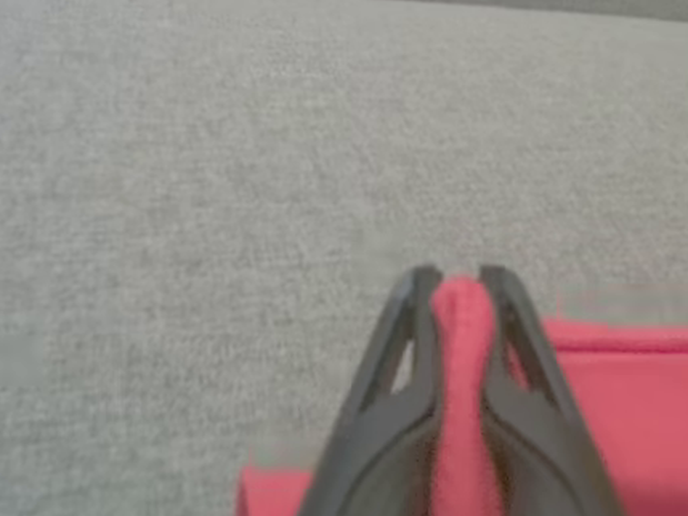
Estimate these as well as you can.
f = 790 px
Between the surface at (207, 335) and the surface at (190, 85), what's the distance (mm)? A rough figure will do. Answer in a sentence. They're about 97 mm apart.
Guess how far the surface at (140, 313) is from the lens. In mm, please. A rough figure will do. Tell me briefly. 158 mm.
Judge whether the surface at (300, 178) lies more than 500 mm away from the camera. no
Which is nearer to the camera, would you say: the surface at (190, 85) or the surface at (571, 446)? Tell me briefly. the surface at (571, 446)
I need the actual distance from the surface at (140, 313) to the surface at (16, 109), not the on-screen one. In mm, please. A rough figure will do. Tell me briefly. Roughly 80 mm in a straight line.
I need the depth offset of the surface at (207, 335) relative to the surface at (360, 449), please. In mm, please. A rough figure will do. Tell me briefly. Something like 80 mm.
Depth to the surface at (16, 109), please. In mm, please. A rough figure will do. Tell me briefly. About 207 mm from the camera.
